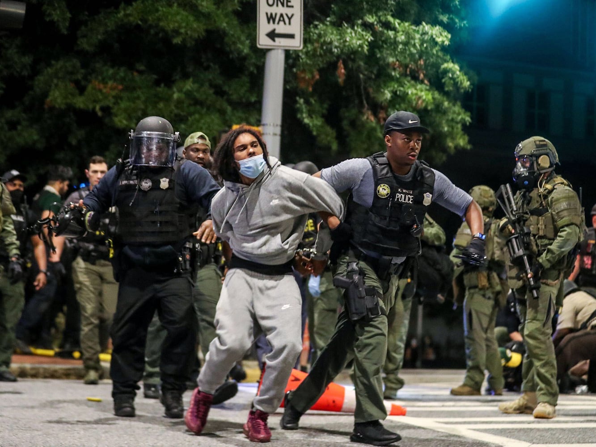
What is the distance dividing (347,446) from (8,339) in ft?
27.4

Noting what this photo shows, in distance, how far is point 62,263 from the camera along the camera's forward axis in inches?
993

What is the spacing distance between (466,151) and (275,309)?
1927 centimetres

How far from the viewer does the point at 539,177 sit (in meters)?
15.4

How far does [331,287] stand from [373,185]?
6286mm

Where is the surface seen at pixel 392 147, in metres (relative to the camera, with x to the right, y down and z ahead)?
(0.64, -0.52, 12.40)

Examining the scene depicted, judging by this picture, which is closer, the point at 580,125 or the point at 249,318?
the point at 249,318

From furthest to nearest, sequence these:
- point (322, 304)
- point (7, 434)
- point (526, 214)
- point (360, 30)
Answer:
point (360, 30) → point (322, 304) → point (526, 214) → point (7, 434)

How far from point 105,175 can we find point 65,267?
11.2 m

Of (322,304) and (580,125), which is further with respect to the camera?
(580,125)

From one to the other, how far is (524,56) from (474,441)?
19418mm

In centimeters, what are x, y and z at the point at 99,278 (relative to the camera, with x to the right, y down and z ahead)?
(-213, 59, 1953)

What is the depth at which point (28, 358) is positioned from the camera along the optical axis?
907 inches

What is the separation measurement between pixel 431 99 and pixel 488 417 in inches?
480

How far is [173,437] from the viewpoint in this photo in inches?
468

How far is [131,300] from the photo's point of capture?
13.9 m

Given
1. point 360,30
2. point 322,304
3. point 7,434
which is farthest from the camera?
point 360,30

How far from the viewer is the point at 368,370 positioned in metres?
11.8

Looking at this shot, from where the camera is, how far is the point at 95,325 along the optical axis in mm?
19439

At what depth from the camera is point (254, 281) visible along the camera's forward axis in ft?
38.7

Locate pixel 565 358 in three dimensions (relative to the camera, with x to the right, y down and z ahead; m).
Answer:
(2.95, 1.49, 20.11)

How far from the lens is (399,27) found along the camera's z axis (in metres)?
26.1
